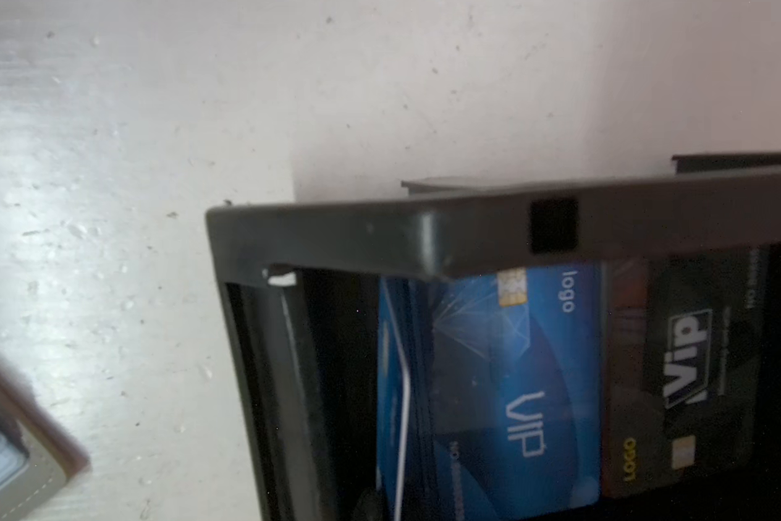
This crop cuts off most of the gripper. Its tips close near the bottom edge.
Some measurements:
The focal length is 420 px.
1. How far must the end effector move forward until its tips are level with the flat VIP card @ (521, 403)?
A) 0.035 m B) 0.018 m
A
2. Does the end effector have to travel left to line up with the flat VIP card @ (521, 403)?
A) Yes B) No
B
